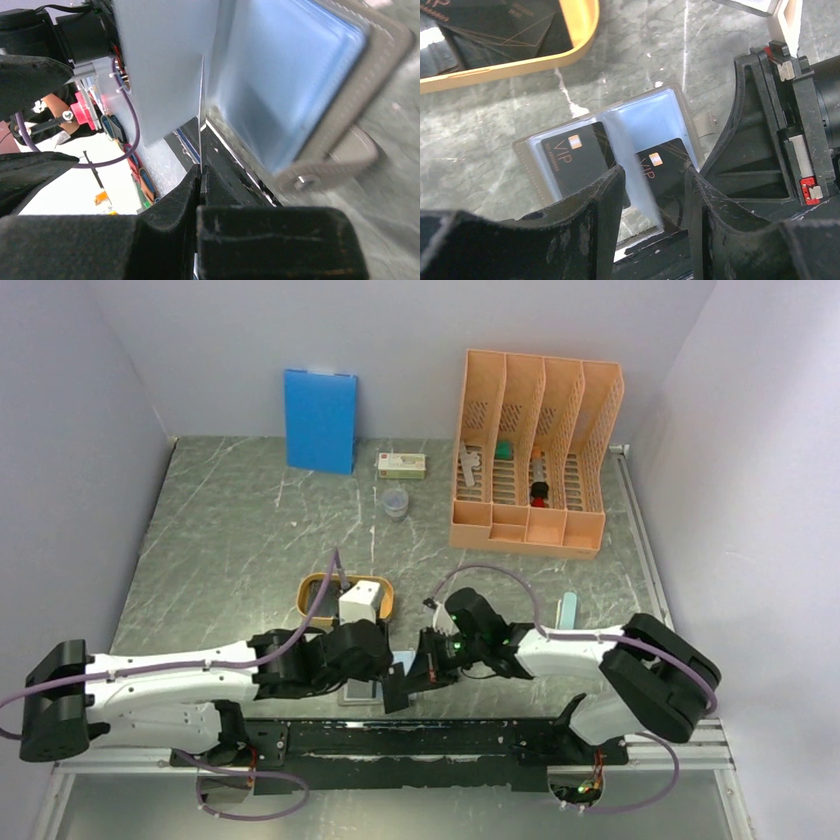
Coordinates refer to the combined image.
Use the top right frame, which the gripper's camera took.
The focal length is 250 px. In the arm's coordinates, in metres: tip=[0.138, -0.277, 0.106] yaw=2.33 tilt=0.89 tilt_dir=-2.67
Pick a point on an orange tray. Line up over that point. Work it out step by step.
Orange tray: at (536, 61)
Going straight down, the gripper lands at: (631, 158)
Gap right in the image ~ -0.071 m
Gap up in the image ~ 0.072 m
Image right, in the arm's axes = (cos(yaw), sin(yaw)) = (cos(2.33), sin(2.33)) = (-0.688, 0.725)
Image up, in the arm's axes = (-sin(yaw), cos(yaw)) = (-0.725, -0.688)
Move = gap right * image right + gap up * image up = -0.071 * (-0.688, 0.725) + 0.072 * (-0.725, -0.688) = (-0.003, -0.101) m
Target = tip + move = (0.138, -0.277) + (-0.003, -0.101) = (0.135, -0.378) m
Length of the move = sqrt((-0.003)**2 + (-0.101)**2) = 0.101 m
Already lined up (within 0.02 m)? 0.101 >= 0.02, so no
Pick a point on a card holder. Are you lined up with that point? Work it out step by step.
Card holder: at (651, 113)
Going straight down, the gripper lands at: (631, 158)
Gap right in the image ~ 0.023 m
Gap up in the image ~ 0.039 m
Image right, in the arm's axes = (cos(yaw), sin(yaw)) = (cos(2.33), sin(2.33)) = (-0.688, 0.725)
Image up, in the arm's axes = (-sin(yaw), cos(yaw)) = (-0.725, -0.688)
Move = gap right * image right + gap up * image up = 0.023 * (-0.688, 0.725) + 0.039 * (-0.725, -0.688) = (-0.044, -0.010) m
Target = tip + move = (0.138, -0.277) + (-0.044, -0.010) = (0.094, -0.287) m
Length of the move = sqrt((-0.044)**2 + (-0.010)**2) = 0.045 m
Lined up (within 0.02 m)? 0.045 >= 0.02, so no
